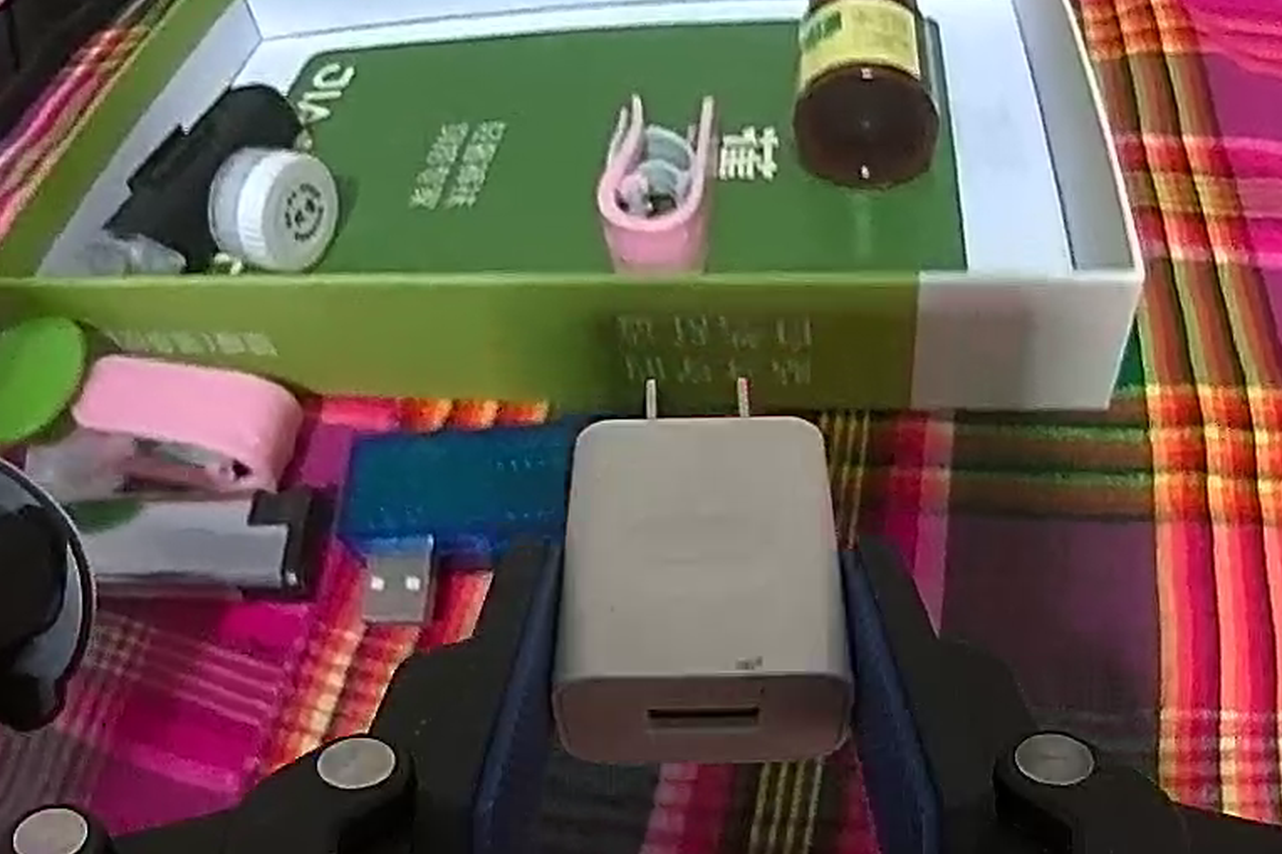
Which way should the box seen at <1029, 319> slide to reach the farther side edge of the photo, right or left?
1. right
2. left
2.
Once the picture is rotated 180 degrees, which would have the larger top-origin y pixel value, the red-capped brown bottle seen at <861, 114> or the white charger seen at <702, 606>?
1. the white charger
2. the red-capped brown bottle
2.
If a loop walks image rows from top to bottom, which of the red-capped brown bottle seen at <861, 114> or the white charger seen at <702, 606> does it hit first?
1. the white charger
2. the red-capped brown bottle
2.
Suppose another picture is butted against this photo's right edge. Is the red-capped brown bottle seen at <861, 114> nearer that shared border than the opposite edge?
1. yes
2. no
1.
